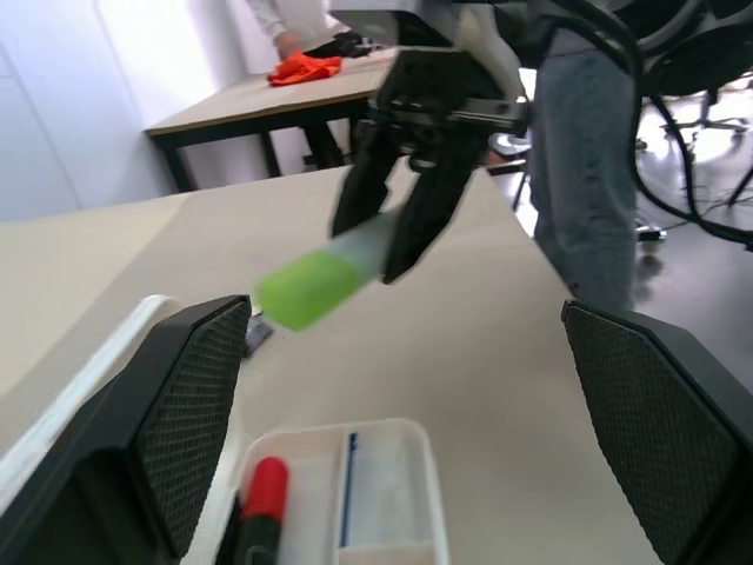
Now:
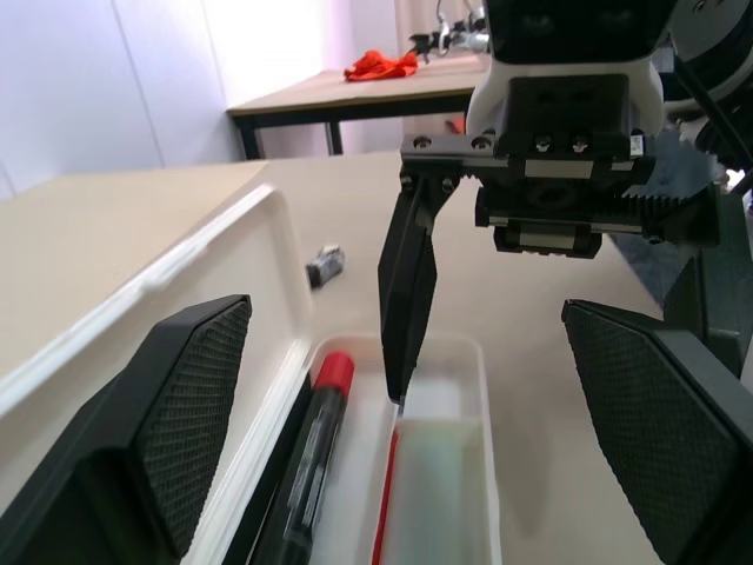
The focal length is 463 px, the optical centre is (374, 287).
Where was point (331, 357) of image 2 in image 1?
[261, 466]
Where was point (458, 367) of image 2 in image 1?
[403, 459]
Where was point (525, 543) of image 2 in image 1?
out of view
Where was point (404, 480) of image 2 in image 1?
out of view
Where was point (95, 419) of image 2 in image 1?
on the gripper
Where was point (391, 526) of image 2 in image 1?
out of view
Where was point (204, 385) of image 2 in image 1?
on the gripper
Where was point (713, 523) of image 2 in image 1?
on the gripper
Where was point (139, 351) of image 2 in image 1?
on the gripper
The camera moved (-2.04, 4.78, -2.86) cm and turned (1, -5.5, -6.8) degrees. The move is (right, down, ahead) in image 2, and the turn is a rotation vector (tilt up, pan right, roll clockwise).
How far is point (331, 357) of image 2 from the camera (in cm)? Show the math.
Match in image 1: (261, 466)
Lens distortion: small
Corrected for the turn = (261, 466) rotated by (-1, 5.5, 6.8) degrees = (286, 460)
Parallax in y = 460 - 357 = 103 px
Pixels from centre = 460 - 287 = 173 px
Depth = (focal length * move down - pixels from centre * move ahead) / parallax = (463 * 4.78 - 173 * (-2.86)) / 103 = (2213.14 - (-494.78)) / 103 = 2707.92 / 103 = 26.3 cm
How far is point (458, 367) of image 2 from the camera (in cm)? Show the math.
Match in image 1: (403, 459)
Lens distortion: small
Corrected for the turn = (403, 459) rotated by (-1, 5.5, 6.8) degrees = (427, 475)
Parallax in y = 475 - 367 = 108 px
Pixels from centre = 475 - 287 = 188 px
Depth = (focal length * move down - pixels from centre * move ahead) / parallax = (463 * 4.78 - 188 * (-2.86)) / 108 = (2213.14 - (-537.68)) / 108 = 2750.82 / 108 = 25.5 cm
